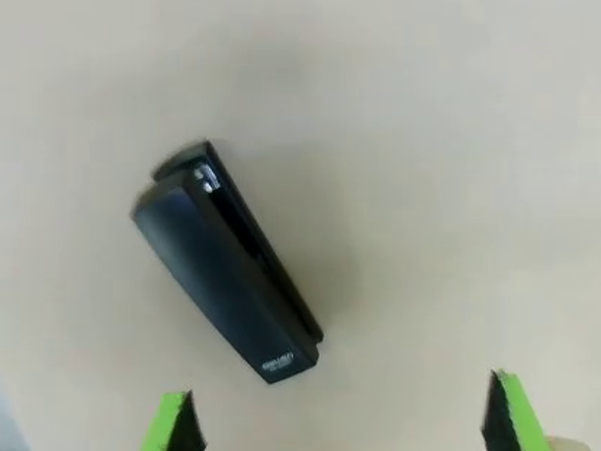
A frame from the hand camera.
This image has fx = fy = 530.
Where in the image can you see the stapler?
(228, 264)
